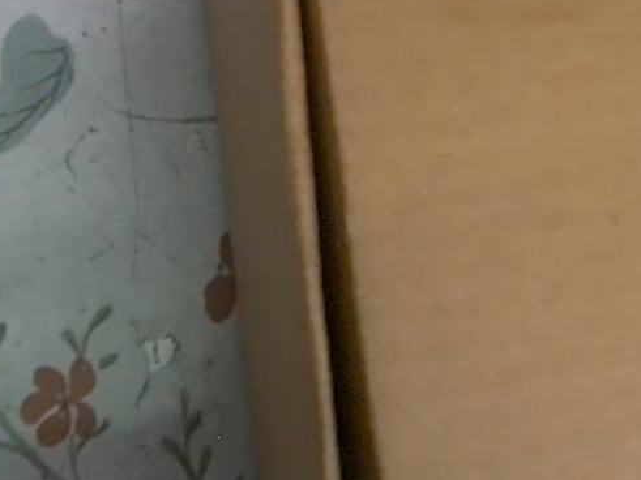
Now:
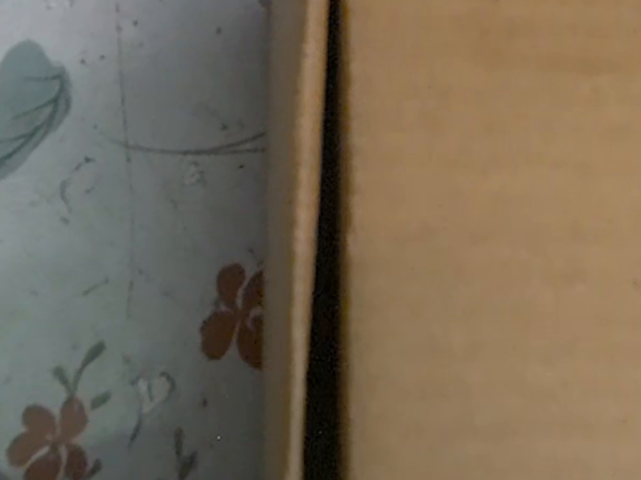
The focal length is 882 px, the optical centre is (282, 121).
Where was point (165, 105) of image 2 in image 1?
[166, 74]
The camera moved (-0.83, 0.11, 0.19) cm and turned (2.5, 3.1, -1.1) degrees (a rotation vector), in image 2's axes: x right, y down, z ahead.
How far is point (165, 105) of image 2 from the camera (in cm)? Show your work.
In image 1: (166, 74)
Lens distortion: small
Without the rotation = (166, 74) rotated by (-2.5, -3.1, 1.1) degrees = (118, 110)
Parallax in x = 118 − 165 = -47 px
Pixels from centre = 118 − 282 = -164 px
Depth = (focal length × move right − pixels from centre × move ahead) / parallax = (882 × (-0.83) − (-164) × 0.19) / (-47) = (-732.06 − (-31.16)) / (-47) = -700.9 / (-47) = 14.9 cm
